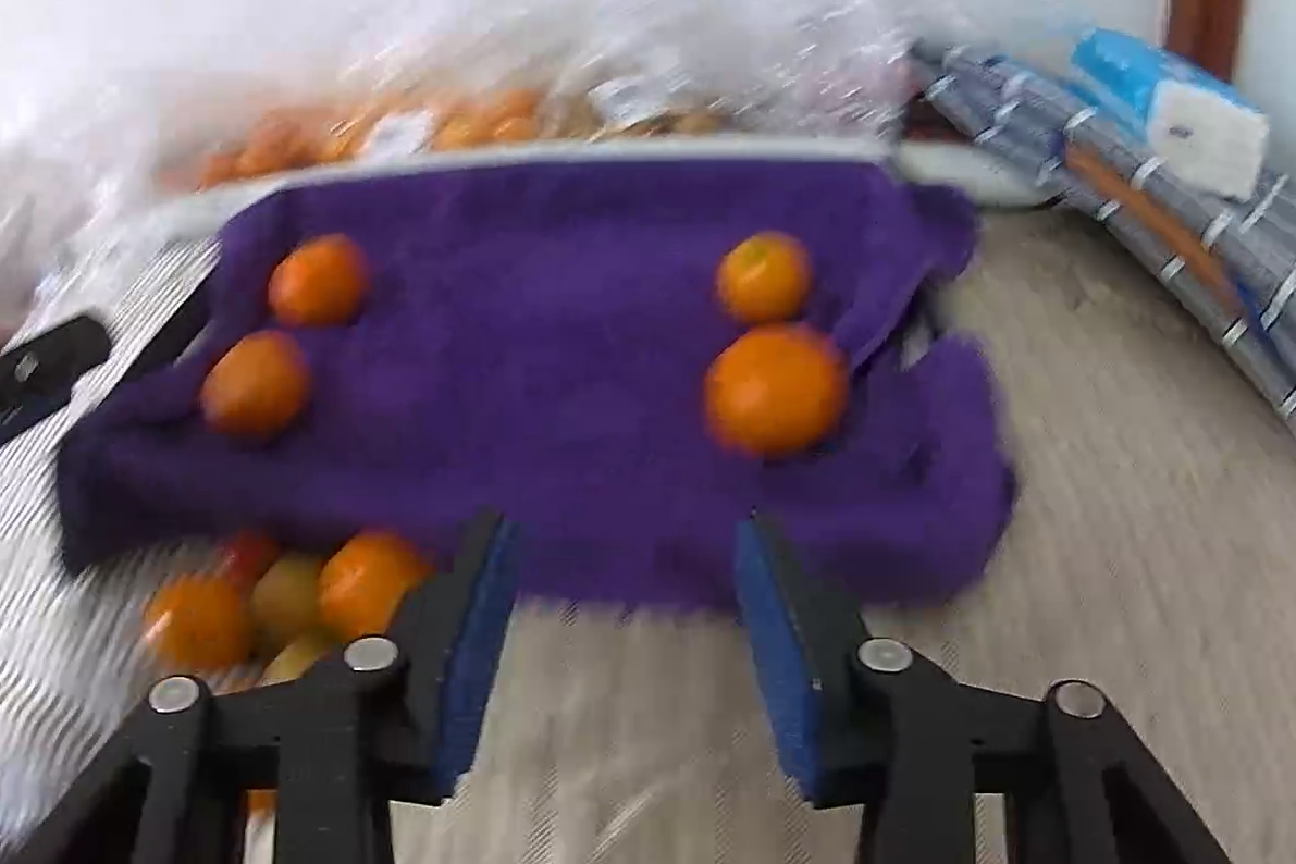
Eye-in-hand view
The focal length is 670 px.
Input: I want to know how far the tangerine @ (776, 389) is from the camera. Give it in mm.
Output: 191 mm
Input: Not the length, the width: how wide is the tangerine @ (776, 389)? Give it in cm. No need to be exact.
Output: 4 cm
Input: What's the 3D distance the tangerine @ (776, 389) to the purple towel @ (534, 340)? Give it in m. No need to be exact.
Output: 0.11 m
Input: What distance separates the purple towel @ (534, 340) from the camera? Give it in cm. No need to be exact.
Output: 26 cm
